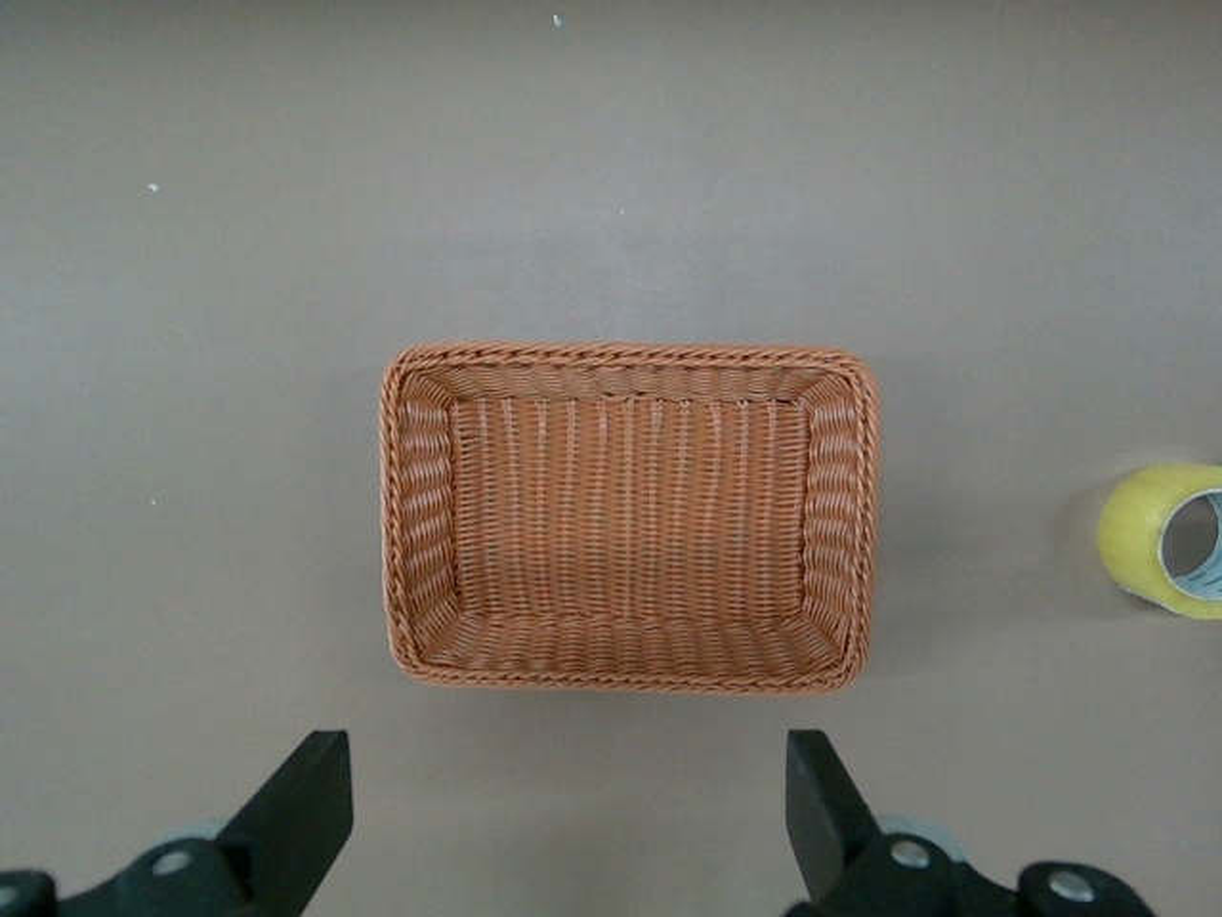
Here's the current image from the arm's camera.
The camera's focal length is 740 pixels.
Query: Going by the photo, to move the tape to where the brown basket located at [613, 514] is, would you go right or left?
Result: left
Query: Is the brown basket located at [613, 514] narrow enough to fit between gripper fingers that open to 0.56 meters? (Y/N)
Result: Y
